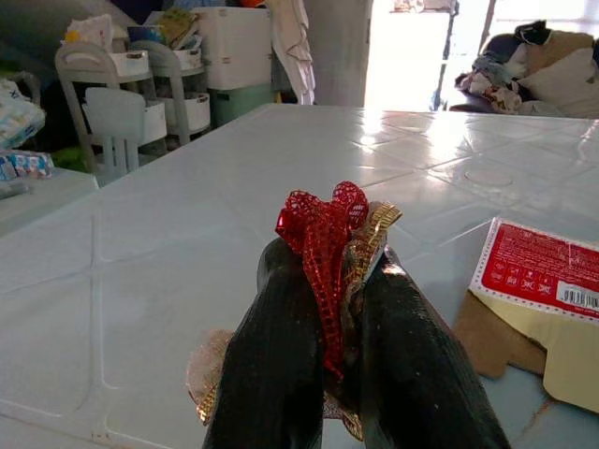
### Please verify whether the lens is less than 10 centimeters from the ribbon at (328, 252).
yes

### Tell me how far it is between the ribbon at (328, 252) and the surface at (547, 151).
Going straight from the ribbon at (328, 252) to the surface at (547, 151) covers 57 centimeters.

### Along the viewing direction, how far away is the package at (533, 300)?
The depth of the package at (533, 300) is 21 centimeters.

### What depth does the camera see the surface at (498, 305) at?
The range from the camera to the surface at (498, 305) is 21 centimeters.

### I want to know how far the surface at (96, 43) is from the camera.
The distance from the camera to the surface at (96, 43) comes out to 132 centimeters.

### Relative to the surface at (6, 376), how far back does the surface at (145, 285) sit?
Relative to the surface at (6, 376), the surface at (145, 285) is further back by 6 centimeters.

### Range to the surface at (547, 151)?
Looking through the camera, the surface at (547, 151) is about 52 centimeters away.

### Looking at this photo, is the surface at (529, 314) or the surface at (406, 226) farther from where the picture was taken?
For the surface at (529, 314) versus the surface at (406, 226), the deeper object is the surface at (406, 226).

